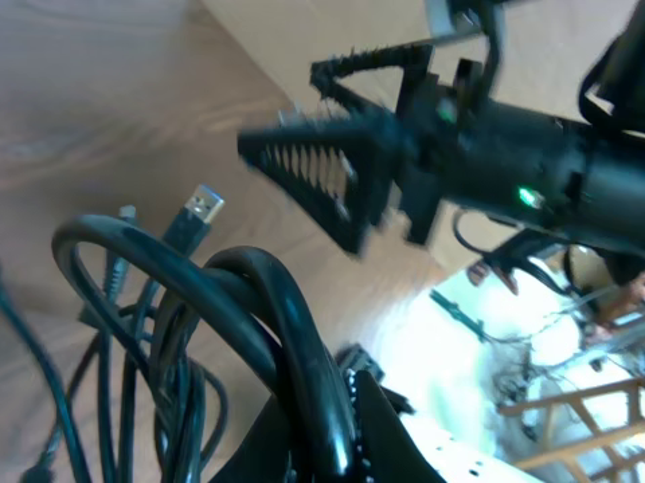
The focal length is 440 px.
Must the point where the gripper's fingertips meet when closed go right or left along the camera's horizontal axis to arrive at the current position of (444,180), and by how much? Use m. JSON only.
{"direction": "right", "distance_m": 0.052}

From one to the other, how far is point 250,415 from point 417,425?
200mm

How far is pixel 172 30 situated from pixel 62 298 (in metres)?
0.579

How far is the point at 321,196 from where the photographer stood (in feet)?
0.627

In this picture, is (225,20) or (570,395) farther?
(570,395)

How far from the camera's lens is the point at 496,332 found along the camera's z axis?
266.7 centimetres

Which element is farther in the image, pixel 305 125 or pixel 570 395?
pixel 570 395

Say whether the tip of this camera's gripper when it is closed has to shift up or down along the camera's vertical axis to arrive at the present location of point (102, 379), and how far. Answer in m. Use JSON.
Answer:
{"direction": "down", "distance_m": 0.086}

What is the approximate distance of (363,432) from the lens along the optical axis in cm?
6.8

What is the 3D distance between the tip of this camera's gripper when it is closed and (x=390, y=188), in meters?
0.099

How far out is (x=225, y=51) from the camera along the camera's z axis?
0.868m

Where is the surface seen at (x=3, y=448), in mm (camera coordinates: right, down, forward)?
(-248, 162, 340)

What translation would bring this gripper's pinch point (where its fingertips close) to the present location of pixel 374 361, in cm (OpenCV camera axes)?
(7.2, 13.5, 51.5)

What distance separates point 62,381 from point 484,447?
2064 mm

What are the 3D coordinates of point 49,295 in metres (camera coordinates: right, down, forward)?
(-0.263, 0.052, 0.422)

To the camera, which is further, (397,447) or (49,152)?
(49,152)

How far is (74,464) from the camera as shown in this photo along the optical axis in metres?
0.343

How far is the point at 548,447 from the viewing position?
187.5 cm

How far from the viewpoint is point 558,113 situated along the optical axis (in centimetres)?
71.9

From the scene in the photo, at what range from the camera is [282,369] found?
8.0 centimetres

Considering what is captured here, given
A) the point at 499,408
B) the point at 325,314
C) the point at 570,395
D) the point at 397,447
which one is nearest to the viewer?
the point at 397,447

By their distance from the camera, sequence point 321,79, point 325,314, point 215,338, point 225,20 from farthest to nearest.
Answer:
point 225,20, point 325,314, point 215,338, point 321,79

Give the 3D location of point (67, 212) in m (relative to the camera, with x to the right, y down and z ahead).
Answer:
(-0.279, -0.032, 0.481)

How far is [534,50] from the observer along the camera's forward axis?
70.0 cm

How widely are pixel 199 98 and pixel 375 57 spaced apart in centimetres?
55.1

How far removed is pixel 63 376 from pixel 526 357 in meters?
2.784

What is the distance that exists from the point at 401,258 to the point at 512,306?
2.477 metres
